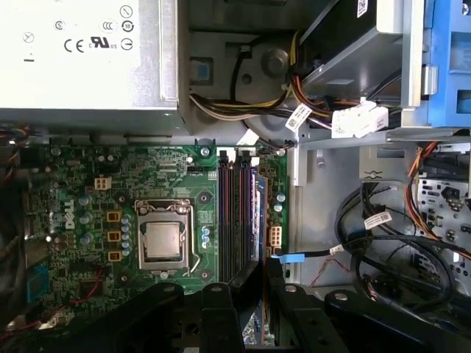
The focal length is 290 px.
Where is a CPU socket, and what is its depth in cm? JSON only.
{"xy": [164, 220], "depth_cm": 26.9}
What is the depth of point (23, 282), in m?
0.21
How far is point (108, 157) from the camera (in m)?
0.25
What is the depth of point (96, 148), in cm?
26.2
